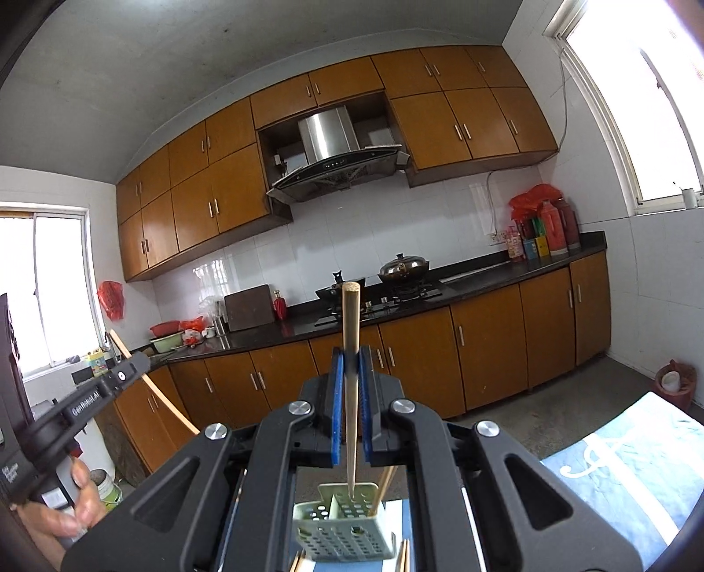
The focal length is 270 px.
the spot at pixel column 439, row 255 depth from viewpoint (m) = 1.87
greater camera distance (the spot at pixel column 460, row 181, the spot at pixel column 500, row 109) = spot at pixel column 460, row 181
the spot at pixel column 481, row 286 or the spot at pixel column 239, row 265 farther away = spot at pixel column 239, row 265
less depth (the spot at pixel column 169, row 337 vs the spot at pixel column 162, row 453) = spot at pixel column 162, row 453
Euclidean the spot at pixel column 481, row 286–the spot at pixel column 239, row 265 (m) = 1.78
